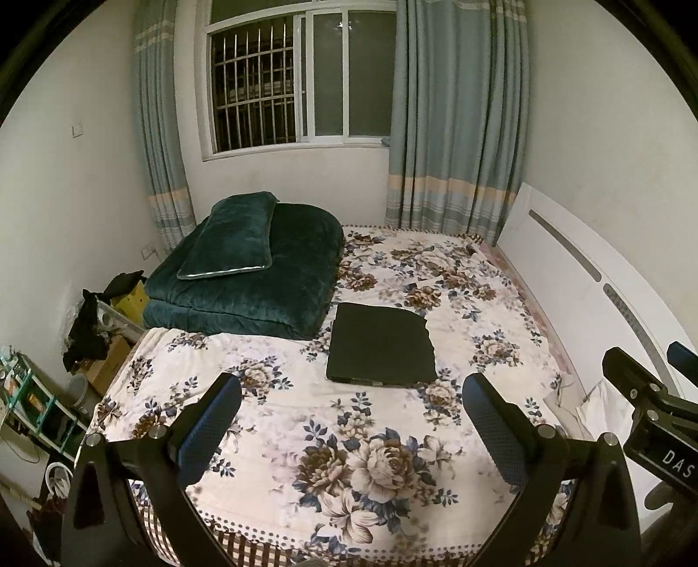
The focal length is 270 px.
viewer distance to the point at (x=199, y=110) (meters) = 1.33
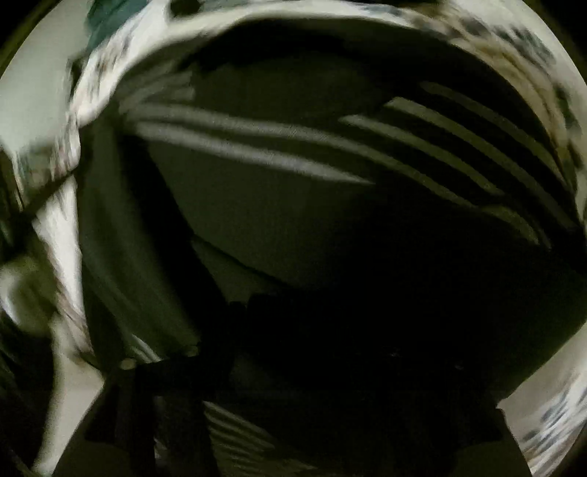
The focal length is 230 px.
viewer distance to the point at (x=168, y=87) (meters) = 0.12
